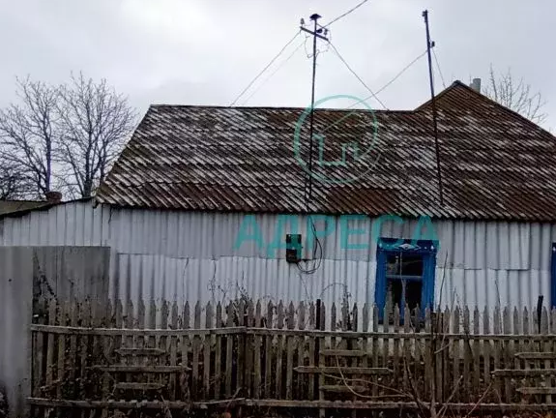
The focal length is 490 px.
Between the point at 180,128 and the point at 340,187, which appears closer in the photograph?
the point at 340,187

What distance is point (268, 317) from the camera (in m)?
6.16

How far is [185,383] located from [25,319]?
197 cm

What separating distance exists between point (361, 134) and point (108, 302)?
717 centimetres

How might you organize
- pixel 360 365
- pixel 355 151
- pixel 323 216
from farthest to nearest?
pixel 355 151 → pixel 323 216 → pixel 360 365

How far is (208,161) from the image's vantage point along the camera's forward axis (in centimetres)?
1060

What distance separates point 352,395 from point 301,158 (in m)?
5.74

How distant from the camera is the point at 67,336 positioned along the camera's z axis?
603 centimetres

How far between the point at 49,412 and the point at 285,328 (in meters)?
2.85

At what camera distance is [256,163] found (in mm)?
10505

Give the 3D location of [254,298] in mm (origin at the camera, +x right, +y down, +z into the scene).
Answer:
(-387, 1640, 9040)

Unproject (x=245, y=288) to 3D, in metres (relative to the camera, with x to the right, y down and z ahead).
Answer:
(-0.56, 1.46, 9.03)

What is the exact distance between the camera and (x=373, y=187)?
31.4ft

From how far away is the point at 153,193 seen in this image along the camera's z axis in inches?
371

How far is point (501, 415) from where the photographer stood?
587 centimetres

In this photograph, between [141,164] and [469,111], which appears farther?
[469,111]

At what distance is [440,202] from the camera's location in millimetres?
8966

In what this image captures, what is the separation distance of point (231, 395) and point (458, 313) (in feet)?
9.93

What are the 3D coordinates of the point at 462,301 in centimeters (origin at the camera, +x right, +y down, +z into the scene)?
(343, 171, 864)

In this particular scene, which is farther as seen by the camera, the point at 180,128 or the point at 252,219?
the point at 180,128

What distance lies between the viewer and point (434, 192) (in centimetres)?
938

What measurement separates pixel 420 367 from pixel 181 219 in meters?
5.09

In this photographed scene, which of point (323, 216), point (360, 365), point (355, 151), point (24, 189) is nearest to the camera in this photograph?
point (360, 365)
